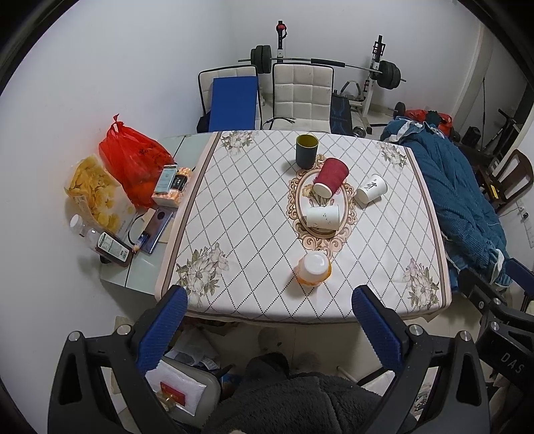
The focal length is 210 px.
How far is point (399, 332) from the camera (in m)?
0.064
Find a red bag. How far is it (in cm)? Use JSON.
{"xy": [130, 156], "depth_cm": 52.7}
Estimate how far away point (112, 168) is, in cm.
50.8
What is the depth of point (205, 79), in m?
1.061
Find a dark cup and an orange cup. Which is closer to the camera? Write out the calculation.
Dark cup: pixel (306, 151), depth ≈ 58.9 cm
Orange cup: pixel (313, 268), depth ≈ 42.0 cm
Compare the depths: 42.0 < 58.9
Answer: orange cup
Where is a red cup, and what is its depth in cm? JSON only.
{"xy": [330, 176], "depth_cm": 56.5}
